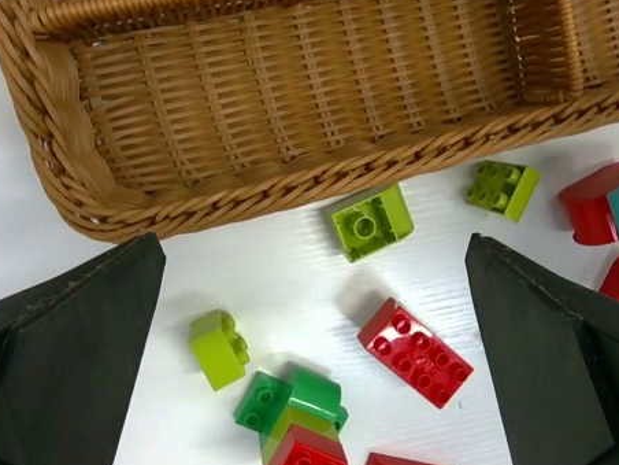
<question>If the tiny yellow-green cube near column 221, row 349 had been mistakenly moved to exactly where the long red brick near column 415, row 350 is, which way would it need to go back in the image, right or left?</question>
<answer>left</answer>
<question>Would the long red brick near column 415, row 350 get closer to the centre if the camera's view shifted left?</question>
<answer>no</answer>
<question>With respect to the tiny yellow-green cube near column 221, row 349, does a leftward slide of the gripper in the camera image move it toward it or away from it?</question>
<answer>toward it</answer>
